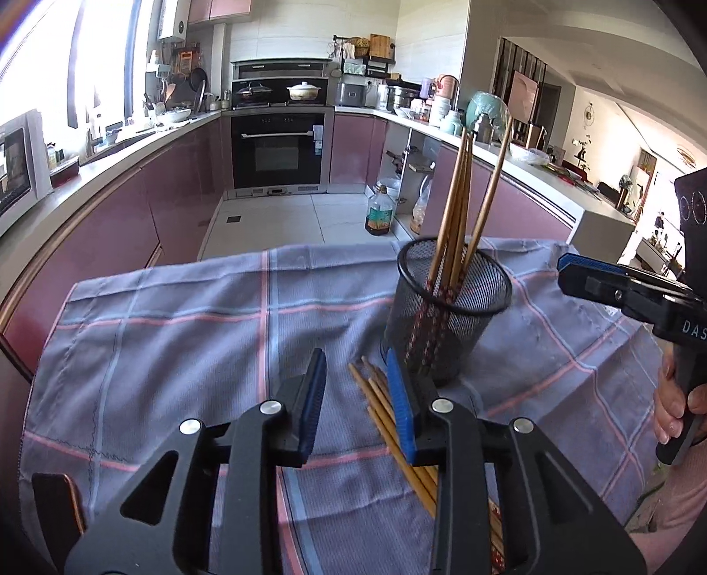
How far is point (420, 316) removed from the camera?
180 mm

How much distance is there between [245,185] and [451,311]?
2.346m

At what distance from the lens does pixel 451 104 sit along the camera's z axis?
4.569 feet

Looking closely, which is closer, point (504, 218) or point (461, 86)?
point (504, 218)

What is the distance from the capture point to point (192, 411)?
6.42 inches

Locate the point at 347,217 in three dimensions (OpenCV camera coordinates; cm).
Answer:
(-6.4, -52.1, 203.2)

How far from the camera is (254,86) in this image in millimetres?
1754

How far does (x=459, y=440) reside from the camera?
0.204ft

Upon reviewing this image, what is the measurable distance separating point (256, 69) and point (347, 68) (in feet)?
2.843

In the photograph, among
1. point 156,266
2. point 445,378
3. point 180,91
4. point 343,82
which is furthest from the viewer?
point 343,82

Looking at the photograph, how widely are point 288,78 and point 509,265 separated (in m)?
2.468

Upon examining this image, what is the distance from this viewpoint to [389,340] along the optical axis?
226mm

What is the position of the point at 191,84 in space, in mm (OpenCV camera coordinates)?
(-1446, -1766, 1551)

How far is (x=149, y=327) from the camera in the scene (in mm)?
210

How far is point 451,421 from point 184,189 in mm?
1447

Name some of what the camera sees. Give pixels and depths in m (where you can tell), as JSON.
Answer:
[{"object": "standing wooden chopsticks", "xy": [460, 195], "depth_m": 0.205}, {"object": "grey-blue checked cloth", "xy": [177, 319], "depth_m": 0.225}, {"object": "black wire-mesh cylindrical holder", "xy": [446, 305]}, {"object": "loose wooden chopsticks", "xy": [389, 425]}]

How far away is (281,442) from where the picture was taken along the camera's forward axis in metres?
0.067

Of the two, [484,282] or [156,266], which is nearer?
[484,282]
